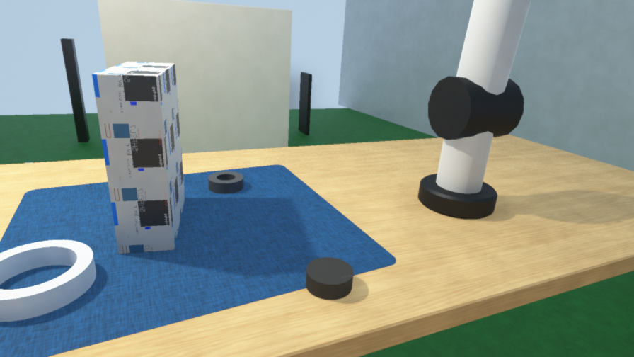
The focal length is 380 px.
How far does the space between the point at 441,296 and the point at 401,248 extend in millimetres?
99

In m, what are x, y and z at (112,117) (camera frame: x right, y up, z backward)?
(-0.215, 0.064, -0.398)

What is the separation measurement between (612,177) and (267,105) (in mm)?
1458

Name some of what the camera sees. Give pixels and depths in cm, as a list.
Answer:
- cap [329,278]: 39.8 cm
- box [141,153]: 41.7 cm

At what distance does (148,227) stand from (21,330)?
151 millimetres

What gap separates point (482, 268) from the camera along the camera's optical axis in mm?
469

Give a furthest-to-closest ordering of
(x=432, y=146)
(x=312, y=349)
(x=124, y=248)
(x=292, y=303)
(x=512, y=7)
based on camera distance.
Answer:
(x=432, y=146) → (x=512, y=7) → (x=124, y=248) → (x=292, y=303) → (x=312, y=349)

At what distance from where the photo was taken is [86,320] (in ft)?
1.145

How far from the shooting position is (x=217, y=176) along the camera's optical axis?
662 millimetres

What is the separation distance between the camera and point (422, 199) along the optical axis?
0.638 meters

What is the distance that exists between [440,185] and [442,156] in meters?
0.049

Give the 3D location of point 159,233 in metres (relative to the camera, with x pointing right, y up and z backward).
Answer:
(-0.190, -0.066, -0.455)

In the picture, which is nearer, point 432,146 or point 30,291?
point 30,291

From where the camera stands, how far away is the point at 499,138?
1.145 metres

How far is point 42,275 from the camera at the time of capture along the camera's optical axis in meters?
0.407

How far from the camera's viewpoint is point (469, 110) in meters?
0.536

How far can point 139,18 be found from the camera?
1572 millimetres

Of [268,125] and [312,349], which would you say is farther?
[268,125]
